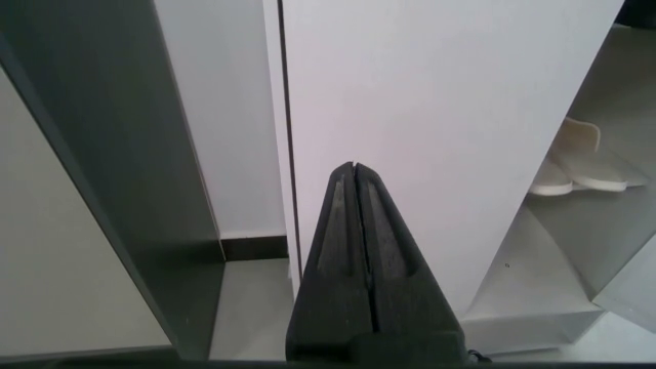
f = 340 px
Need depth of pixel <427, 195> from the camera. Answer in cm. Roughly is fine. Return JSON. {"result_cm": 30}
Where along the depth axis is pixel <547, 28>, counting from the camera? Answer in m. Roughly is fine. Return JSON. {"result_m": 0.21}
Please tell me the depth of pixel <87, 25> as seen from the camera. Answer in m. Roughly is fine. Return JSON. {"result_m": 0.27}
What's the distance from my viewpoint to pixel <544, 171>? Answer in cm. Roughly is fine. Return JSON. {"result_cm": 39}
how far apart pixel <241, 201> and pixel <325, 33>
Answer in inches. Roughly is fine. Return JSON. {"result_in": 17}
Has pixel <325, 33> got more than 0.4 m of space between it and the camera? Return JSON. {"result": false}
